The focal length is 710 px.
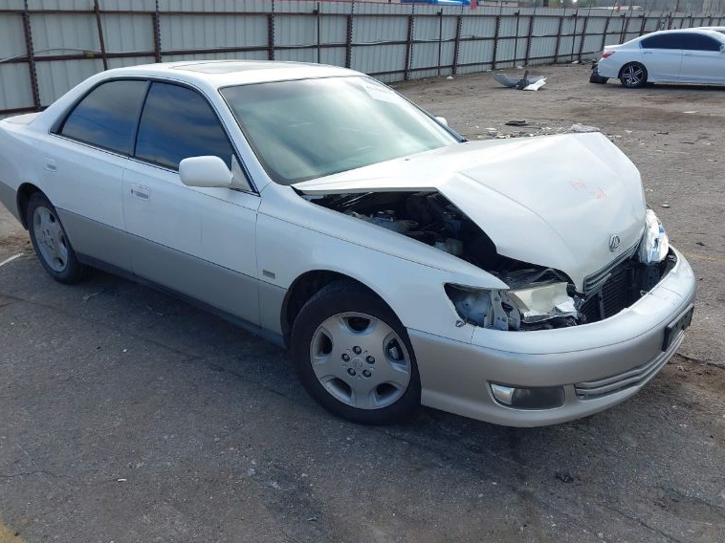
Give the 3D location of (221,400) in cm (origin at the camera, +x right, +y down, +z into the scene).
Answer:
(-76, 70, 383)

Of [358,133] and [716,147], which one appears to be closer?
[358,133]

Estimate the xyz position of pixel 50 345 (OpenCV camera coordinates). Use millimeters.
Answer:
(-1961, 466, 4463)

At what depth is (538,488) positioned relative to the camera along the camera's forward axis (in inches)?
122

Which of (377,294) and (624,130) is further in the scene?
(624,130)

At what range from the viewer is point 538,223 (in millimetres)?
3230

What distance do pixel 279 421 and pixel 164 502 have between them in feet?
2.51

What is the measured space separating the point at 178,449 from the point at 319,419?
71 cm

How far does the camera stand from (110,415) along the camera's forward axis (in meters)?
3.68

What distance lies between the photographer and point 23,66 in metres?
12.4

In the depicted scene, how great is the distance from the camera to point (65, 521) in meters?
2.90

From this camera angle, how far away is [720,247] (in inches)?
250

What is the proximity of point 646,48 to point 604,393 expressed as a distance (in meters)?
18.9

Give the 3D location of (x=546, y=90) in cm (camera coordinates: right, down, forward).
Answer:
(519, -511, 1996)

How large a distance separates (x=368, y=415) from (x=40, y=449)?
5.17 ft

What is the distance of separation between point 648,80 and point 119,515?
65.5 ft

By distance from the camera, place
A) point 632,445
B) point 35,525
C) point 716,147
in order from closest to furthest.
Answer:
point 35,525, point 632,445, point 716,147

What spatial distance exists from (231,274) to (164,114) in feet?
3.94

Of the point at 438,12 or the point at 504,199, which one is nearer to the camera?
the point at 504,199

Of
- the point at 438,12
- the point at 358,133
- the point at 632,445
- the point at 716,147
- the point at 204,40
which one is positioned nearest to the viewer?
the point at 632,445

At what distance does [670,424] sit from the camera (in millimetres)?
3570

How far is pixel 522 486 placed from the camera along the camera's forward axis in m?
3.11

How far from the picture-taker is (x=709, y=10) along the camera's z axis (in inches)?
2975
